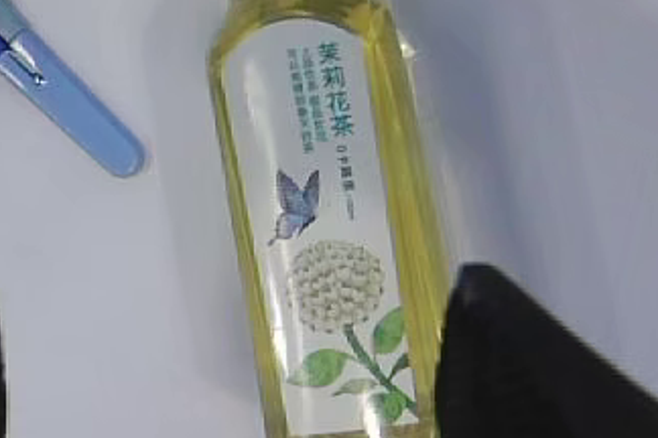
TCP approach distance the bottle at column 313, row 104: 16 cm
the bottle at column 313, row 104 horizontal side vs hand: right
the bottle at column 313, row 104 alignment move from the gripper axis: right by 3 cm and down by 5 cm
